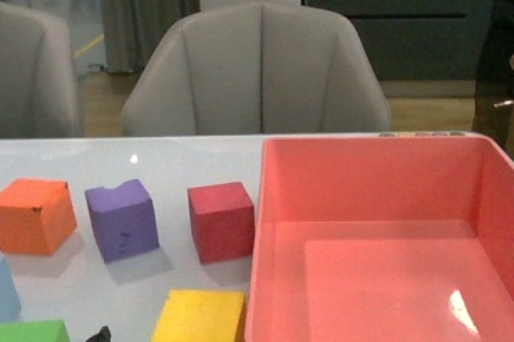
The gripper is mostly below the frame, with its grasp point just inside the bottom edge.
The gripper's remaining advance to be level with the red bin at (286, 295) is 349mm.
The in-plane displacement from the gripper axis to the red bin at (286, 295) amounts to 4mm right and 264mm down.
